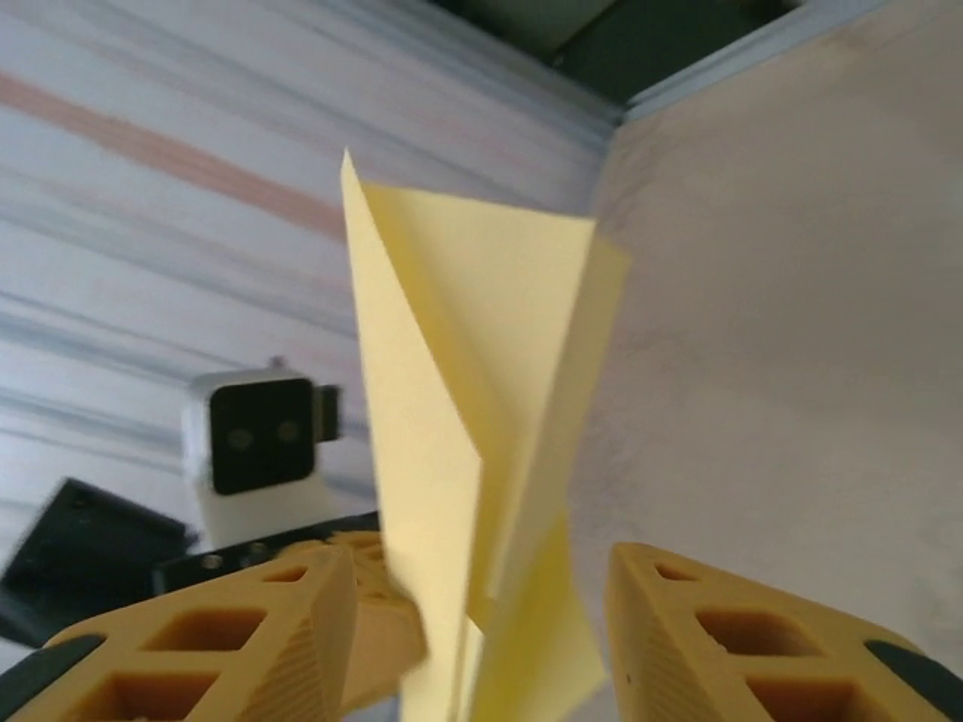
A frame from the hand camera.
Q: fingers to the paper located at (503, 294) how far
[millimeters]
A: 68 millimeters
